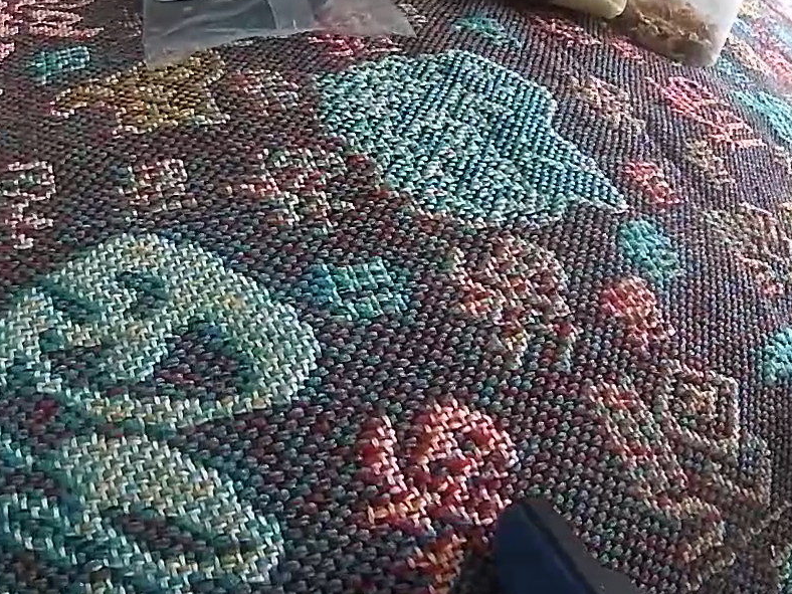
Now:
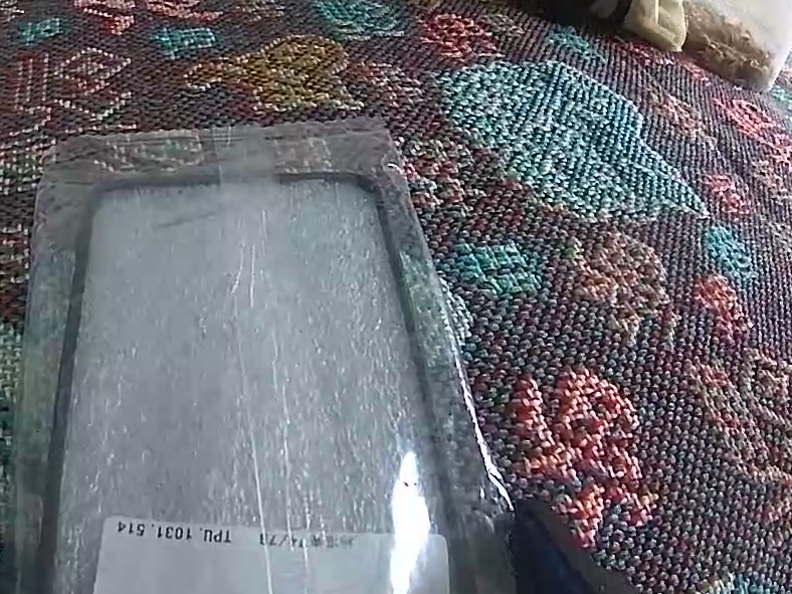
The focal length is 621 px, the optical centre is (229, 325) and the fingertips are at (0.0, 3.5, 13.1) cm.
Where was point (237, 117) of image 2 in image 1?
[95, 143]
